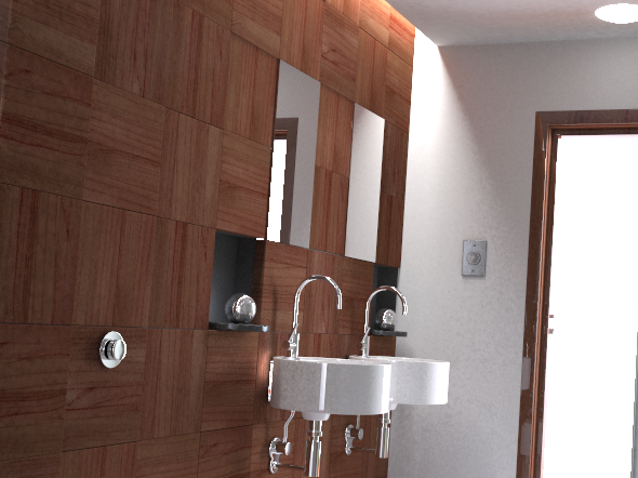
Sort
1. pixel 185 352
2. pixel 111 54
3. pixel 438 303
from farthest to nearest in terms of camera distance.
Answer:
pixel 111 54 > pixel 185 352 > pixel 438 303

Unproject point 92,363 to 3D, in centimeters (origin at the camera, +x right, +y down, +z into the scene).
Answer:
(-47, 26, 206)

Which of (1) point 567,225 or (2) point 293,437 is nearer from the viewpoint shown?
(1) point 567,225

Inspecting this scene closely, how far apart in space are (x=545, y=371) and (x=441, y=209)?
1.15 ft

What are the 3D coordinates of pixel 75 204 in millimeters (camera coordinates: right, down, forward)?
(-524, -73, 2128)

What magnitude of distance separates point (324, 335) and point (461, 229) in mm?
333

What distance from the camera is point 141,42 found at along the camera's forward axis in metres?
2.10

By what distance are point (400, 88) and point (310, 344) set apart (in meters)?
0.52

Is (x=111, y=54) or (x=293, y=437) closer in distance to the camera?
(x=293, y=437)

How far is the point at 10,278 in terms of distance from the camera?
219 centimetres

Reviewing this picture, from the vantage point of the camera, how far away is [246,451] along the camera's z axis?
1878 mm

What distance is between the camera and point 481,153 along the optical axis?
173 cm

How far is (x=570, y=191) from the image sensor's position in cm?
164

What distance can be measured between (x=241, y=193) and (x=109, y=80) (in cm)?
42

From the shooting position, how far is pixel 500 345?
167 centimetres

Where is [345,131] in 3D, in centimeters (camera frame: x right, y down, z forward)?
(5, -21, 185)

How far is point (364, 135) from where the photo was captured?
1.84 meters

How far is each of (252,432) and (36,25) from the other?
3.46 feet

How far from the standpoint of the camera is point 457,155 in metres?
1.75

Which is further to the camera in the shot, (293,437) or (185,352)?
(185,352)

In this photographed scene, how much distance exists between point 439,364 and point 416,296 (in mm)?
132

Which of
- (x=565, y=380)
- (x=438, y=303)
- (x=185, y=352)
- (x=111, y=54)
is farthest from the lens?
(x=111, y=54)

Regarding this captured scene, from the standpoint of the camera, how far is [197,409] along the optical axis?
1935 millimetres
